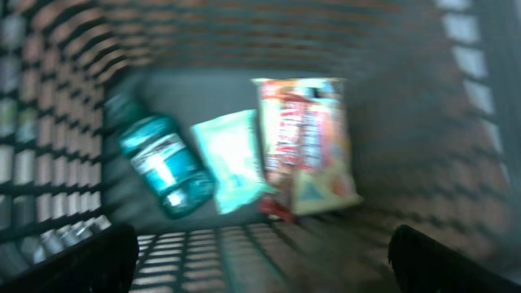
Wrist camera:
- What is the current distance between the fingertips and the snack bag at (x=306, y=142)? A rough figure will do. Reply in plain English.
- About 12 inches straight-line.
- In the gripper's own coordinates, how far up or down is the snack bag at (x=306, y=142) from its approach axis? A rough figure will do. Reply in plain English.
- It's 4 inches down.
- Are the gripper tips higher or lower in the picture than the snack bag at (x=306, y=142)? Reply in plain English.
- In the picture, the gripper tips appear lower than the snack bag at (x=306, y=142).
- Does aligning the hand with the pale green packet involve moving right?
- No.
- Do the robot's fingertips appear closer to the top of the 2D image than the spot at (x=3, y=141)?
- No.
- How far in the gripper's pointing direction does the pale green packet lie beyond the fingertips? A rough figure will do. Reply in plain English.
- About 10 inches.
